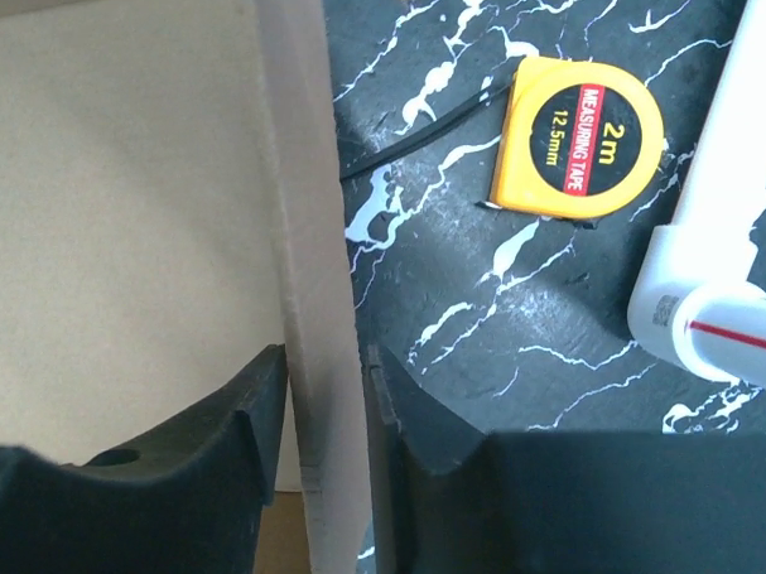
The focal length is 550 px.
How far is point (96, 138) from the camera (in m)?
0.22
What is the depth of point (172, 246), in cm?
21.7
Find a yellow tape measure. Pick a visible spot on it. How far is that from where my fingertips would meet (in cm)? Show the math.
Where the fingertips would meet: pixel (322, 356), depth ≈ 14.9 cm
Yellow tape measure: pixel (577, 136), depth ≈ 19.8 cm
Forward = object depth − fingertip depth = 19.8 − 14.9 = 4.9 cm
Right of the fingertips ≈ 9.0 cm
Down from the fingertips ≈ -7.4 cm
Straight-line distance = √(forward² + right² + down²) = √(4.9² + 9.0² + (-7.4)²) = 12.6 cm
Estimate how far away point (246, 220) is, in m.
0.21
